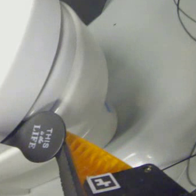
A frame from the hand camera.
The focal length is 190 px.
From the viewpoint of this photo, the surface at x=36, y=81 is 12.3 cm away.
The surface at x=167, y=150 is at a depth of 38.3 cm.
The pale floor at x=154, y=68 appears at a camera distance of 50.1 cm.
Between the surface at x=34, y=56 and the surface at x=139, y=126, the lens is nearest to the surface at x=34, y=56.
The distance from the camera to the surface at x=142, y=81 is 50.2 cm.
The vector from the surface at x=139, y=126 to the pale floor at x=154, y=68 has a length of 18.1 cm.
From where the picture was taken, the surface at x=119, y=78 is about 54.5 cm away.
